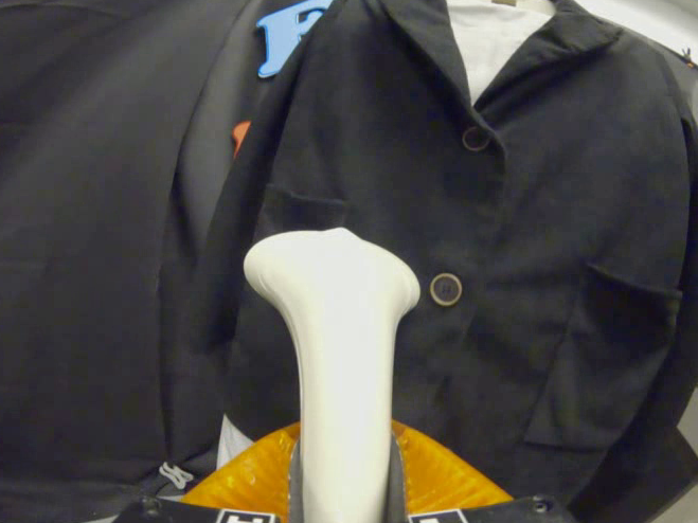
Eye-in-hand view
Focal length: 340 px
I'm trying to tell which is farther from the camera, the large pocket @ (601,357) or the spot at pixel (93,146).
Answer:
the spot at pixel (93,146)
how much further back is the dark jacket @ (470,252) compared to the garment steamer @ (338,378)
Answer:
10 cm
Is the spot at pixel (410,448) at less than 20 cm from the camera?
Answer:
yes
Which is more close to camera, the spot at pixel (243,148) or the spot at pixel (68,356)?
Answer:
the spot at pixel (243,148)
The garment steamer @ (338,378) to the large pocket @ (601,357), how far?
Answer:
19 cm
